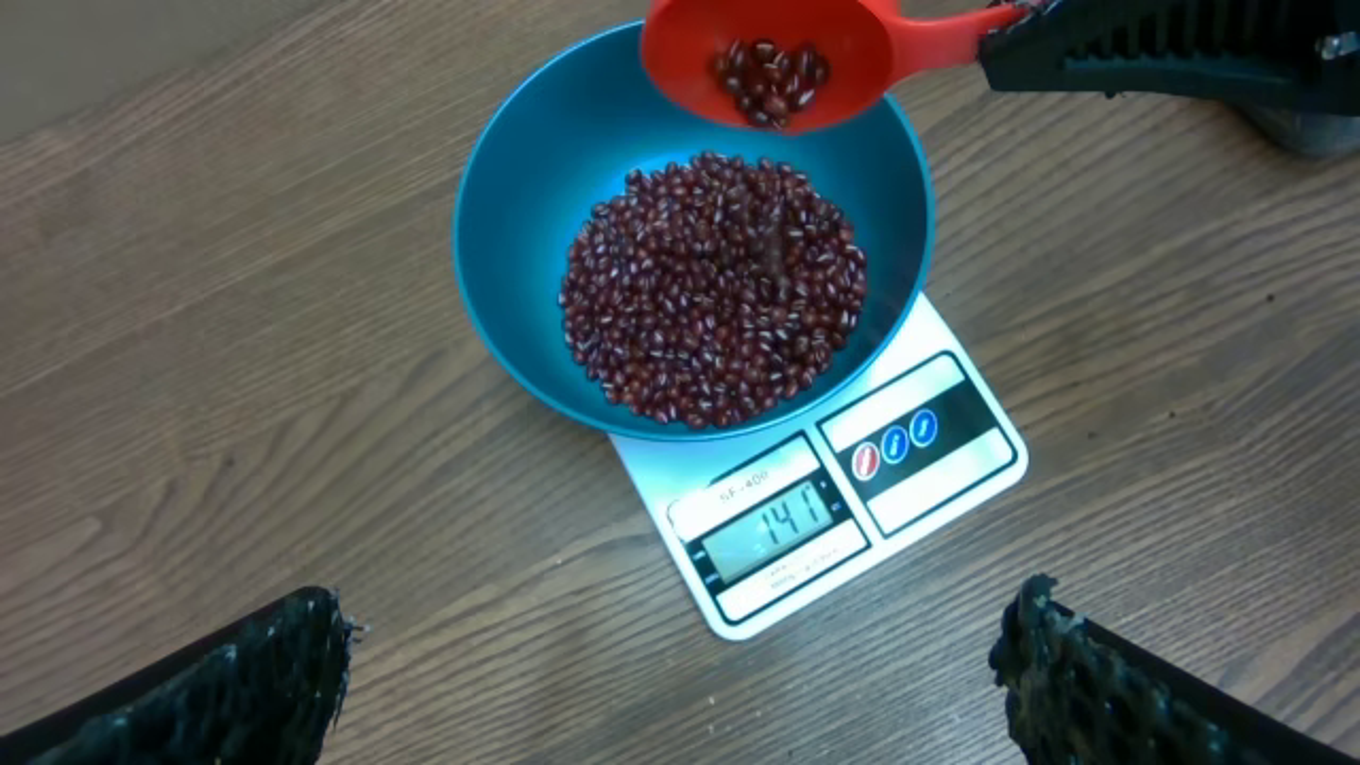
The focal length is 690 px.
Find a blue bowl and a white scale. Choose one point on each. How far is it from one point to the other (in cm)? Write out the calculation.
Blue bowl: pixel (587, 126), depth ≈ 29.0 cm
White scale: pixel (787, 506), depth ≈ 29.1 cm
Offset in the image plane ≈ 18.1 cm
Depth offset = 29.1 - 29.0 = 0.1 cm
Total distance = √(offset in the image plane² + depth offset²) = √(18.1² + 0.1²) = 18.1 cm
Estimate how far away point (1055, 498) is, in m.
0.297
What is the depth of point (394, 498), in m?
0.325
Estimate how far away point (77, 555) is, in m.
0.331
